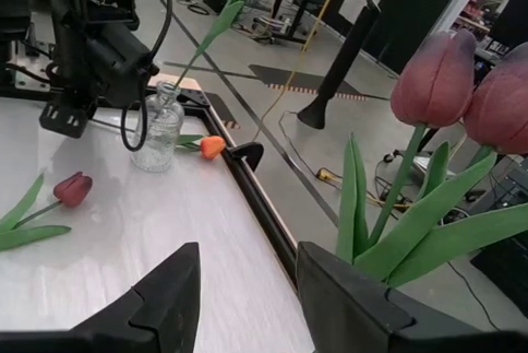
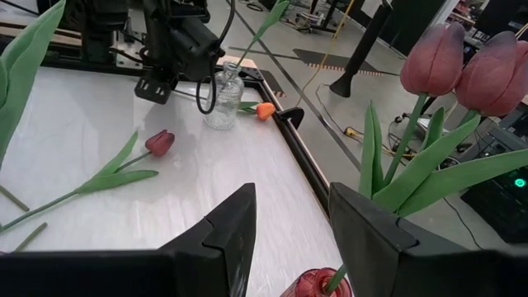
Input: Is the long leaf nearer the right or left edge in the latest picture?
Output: right
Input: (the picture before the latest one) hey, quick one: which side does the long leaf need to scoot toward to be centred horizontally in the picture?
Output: left
